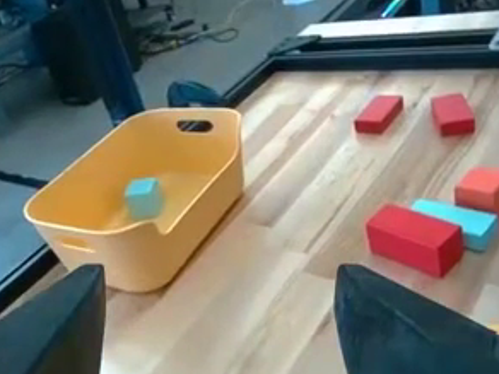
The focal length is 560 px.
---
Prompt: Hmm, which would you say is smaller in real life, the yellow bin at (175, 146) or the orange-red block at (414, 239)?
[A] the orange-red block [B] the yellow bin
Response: A

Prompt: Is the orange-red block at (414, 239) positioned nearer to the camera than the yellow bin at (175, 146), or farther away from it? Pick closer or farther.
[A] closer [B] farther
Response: A

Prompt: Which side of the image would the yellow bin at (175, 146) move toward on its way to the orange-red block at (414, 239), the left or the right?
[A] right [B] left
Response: A

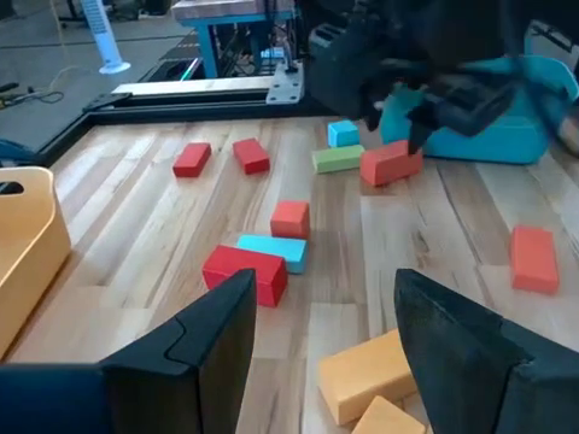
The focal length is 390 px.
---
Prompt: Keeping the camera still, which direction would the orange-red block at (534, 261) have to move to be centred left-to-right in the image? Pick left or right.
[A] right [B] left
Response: B

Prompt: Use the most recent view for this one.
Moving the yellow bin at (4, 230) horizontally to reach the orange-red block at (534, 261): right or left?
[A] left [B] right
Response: B

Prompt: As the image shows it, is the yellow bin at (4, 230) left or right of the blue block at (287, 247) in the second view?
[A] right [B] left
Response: B

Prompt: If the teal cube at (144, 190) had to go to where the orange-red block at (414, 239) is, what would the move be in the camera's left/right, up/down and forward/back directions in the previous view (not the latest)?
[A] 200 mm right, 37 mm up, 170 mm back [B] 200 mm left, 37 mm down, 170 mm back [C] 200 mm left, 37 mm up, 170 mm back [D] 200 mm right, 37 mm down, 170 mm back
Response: D

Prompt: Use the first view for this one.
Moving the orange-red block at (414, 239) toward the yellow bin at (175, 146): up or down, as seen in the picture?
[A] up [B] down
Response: A

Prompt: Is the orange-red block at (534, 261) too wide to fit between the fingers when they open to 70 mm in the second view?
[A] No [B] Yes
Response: A

